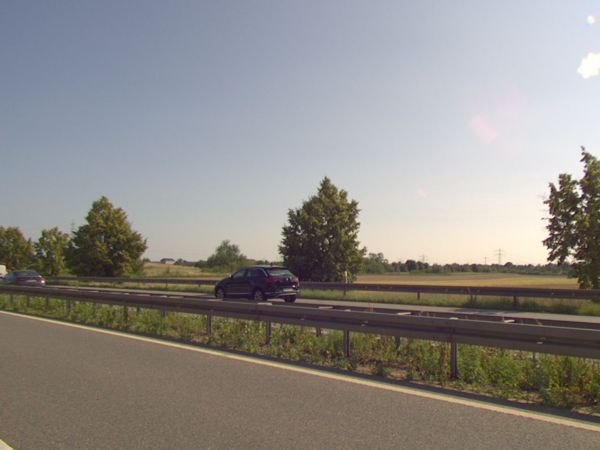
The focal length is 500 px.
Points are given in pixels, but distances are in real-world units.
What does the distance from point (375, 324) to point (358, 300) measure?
47.0 ft

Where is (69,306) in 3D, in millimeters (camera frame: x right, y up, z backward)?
(-7557, -2674, -17368)

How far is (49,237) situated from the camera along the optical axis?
62.2 m

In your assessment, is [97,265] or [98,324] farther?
[97,265]

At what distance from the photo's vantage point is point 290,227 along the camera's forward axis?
30.2m

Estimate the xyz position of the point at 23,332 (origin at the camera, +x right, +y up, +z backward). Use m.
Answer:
(-6.34, -2.43, -12.21)

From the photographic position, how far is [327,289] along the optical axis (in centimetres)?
1835

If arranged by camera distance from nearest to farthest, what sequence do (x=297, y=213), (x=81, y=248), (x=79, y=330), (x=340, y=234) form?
(x=79, y=330)
(x=340, y=234)
(x=297, y=213)
(x=81, y=248)

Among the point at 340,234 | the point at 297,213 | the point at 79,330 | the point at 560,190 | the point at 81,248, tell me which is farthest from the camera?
the point at 81,248

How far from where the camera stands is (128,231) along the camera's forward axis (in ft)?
170

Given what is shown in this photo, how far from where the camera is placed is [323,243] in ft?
92.5

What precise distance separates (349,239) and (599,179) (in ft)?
52.0

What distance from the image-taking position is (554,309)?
50.0ft

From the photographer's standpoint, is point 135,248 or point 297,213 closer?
point 297,213

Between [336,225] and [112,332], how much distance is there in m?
18.4

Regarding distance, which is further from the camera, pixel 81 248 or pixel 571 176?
pixel 81 248

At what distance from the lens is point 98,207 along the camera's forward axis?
165 ft

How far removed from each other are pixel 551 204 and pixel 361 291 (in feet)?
28.5

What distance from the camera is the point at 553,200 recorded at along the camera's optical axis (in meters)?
19.2

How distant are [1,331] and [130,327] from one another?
9.59 feet

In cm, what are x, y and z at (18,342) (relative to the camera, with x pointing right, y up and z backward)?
(-542, -224, -1025)

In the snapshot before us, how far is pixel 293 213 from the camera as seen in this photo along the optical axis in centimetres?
3022

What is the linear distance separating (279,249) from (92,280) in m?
20.0
